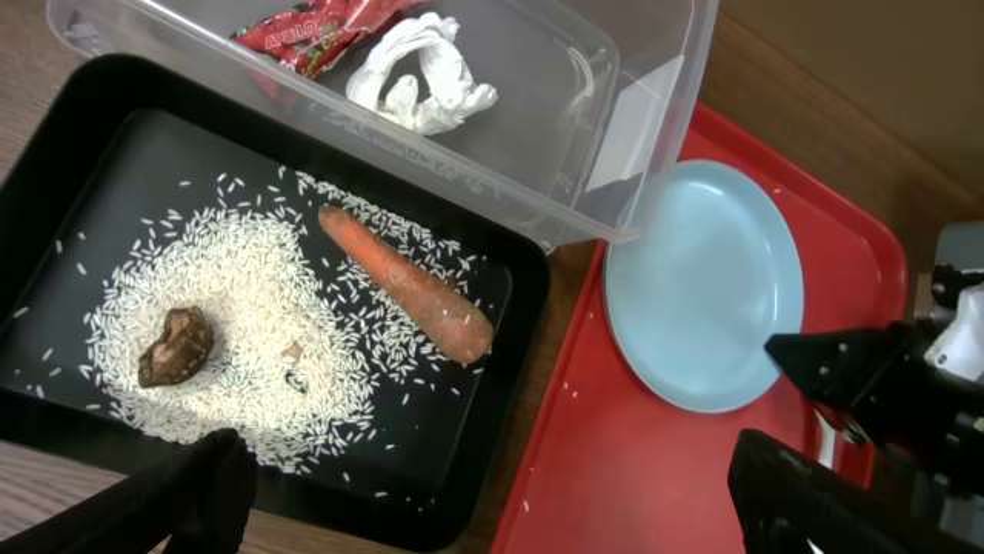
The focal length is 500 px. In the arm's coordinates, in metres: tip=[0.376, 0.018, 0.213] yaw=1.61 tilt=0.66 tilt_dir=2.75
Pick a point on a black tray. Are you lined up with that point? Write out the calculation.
Black tray: pixel (515, 333)
Going straight down, the gripper lands at: (376, 381)
Offset right in the image: about 0.084 m
Offset up in the image: about 0.031 m
Image right, in the arm's axes = (cos(yaw), sin(yaw)) = (cos(1.61), sin(1.61)) = (-0.039, 0.999)
Image up, in the arm's axes = (-sin(yaw), cos(yaw)) = (-0.999, -0.039)
Move = offset right * image right + offset up * image up = 0.084 * (-0.039, 0.999) + 0.031 * (-0.999, -0.039) = (-0.034, 0.083) m
Goal = tip + move = (0.376, 0.018) + (-0.034, 0.083) = (0.342, 0.101) m
Length of the move = sqrt((-0.034)^2 + 0.083^2) = 0.090 m
Lined up (within 0.02 m)? 0.090 >= 0.02, so no
